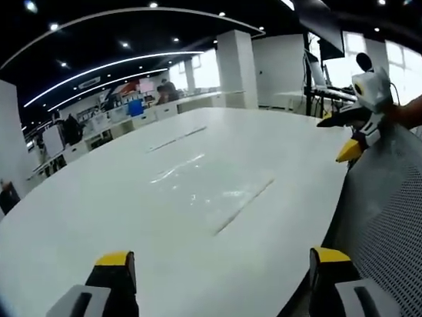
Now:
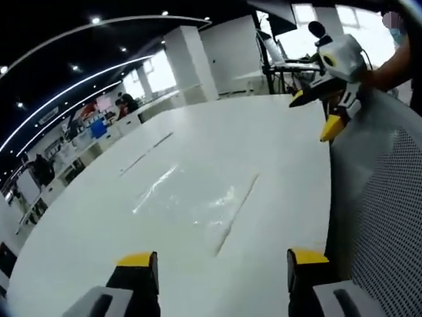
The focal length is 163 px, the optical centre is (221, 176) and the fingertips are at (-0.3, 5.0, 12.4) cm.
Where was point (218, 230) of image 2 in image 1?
[223, 216]
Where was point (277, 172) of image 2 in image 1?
[291, 182]
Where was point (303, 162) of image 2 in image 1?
[316, 178]
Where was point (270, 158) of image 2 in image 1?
[288, 168]
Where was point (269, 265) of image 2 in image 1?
[265, 259]
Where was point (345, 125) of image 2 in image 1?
[362, 151]
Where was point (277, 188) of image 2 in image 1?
[287, 194]
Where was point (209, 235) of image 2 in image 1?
[213, 219]
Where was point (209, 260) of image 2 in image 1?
[206, 240]
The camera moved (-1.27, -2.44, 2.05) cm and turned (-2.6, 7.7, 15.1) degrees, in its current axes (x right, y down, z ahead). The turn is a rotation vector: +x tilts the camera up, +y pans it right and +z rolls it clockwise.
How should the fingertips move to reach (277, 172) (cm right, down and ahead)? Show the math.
Match in image 1: (291, 182)
Lens distortion: too large to triangulate
Depth ≈ 29.4 cm
Right of the camera ≈ 10.5 cm
Down from the camera ≈ -0.7 cm
Offset = (right, down, depth) − fingertips = (10.5, -0.7, 29.4) − (-0.3, 5.0, 12.4) = (10.8, -5.7, 17.0) cm
Would closing now pinch that exact spot? no
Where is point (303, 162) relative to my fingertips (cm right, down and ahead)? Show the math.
Match in image 1: (316, 178)
Lens distortion: too large to triangulate
Depth ≈ 29.5 cm
Right of the camera ≈ 16.4 cm
Down from the camera ≈ -2.8 cm
Offset = (right, down, depth) − fingertips = (16.4, -2.8, 29.5) − (-0.3, 5.0, 12.4) = (16.7, -7.8, 17.1) cm
Would closing now pinch that exact spot? no
